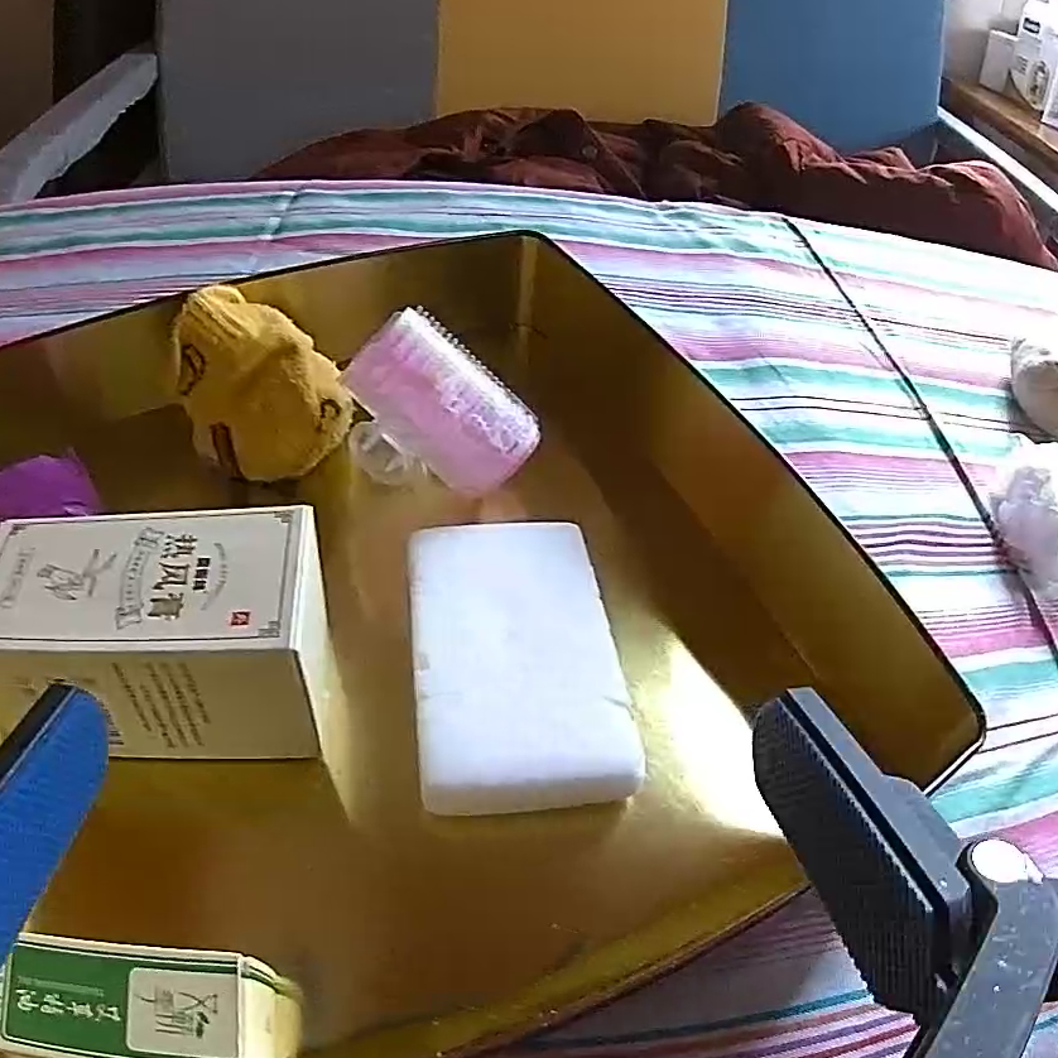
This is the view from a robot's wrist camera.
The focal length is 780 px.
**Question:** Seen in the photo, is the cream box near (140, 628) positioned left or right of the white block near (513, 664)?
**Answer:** left

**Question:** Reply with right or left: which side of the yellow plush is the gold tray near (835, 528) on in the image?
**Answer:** right

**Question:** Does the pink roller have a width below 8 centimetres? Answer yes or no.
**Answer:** Yes.

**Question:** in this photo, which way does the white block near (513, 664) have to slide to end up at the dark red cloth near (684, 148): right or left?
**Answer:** right

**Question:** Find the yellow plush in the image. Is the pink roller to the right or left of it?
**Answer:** right

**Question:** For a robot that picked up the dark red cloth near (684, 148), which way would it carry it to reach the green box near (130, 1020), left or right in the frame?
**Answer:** left

